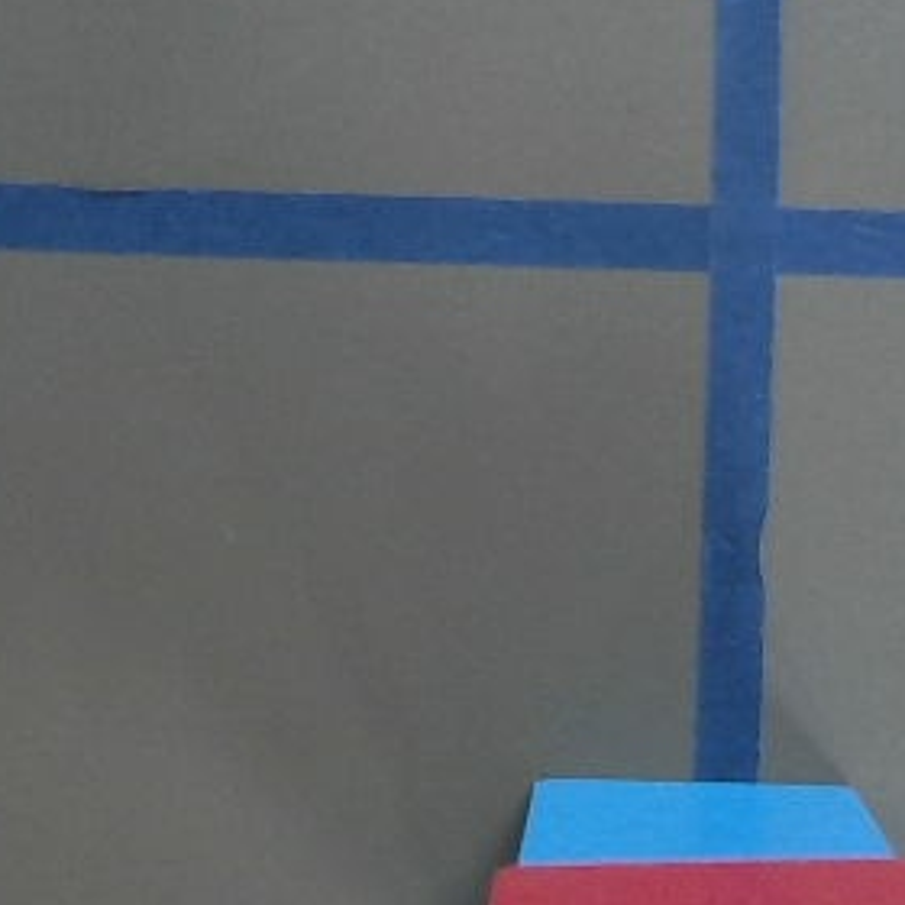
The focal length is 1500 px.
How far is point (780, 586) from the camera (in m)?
0.227
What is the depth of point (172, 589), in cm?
22.7
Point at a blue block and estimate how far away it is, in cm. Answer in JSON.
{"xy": [573, 832], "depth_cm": 20.7}
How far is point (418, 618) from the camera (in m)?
0.227
